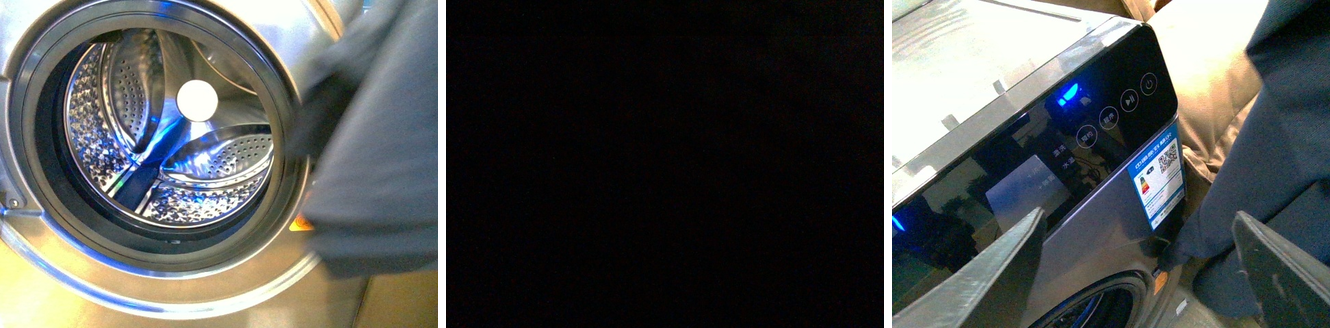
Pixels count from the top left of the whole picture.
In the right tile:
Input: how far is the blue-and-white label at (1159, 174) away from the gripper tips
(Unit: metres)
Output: It measures 0.193 m.
